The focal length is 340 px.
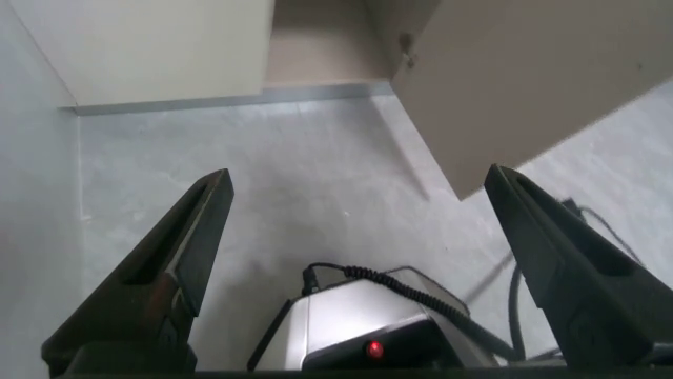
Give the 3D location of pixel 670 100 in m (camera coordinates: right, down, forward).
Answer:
(1.595, -0.446, 1.617)

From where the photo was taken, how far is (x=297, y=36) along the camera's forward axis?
3.047ft

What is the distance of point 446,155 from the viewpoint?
0.875m

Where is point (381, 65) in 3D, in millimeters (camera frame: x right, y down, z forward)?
(121, -367, 977)

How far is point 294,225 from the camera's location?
873 mm

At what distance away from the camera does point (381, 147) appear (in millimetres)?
1042

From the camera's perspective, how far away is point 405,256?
0.918 meters

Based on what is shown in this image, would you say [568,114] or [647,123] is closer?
[568,114]

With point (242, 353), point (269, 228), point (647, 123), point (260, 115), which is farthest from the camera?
point (647, 123)

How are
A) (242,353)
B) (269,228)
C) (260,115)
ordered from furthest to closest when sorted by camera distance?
(260,115) → (269,228) → (242,353)

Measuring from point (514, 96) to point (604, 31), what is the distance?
0.578 ft

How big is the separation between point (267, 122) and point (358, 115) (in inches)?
11.17

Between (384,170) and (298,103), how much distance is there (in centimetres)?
32.5

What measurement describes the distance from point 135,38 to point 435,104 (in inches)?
26.61

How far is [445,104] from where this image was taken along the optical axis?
0.834 metres

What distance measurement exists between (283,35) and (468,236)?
0.774 m

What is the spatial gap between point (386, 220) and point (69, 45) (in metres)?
0.789

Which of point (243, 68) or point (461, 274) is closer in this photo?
point (243, 68)

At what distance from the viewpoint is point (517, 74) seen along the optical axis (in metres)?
0.644

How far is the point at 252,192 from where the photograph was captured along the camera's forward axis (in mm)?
880

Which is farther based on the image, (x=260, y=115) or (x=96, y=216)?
(x=260, y=115)

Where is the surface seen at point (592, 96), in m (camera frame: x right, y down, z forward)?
(0.409, -0.156, 0.541)

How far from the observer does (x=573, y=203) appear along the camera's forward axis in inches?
45.35
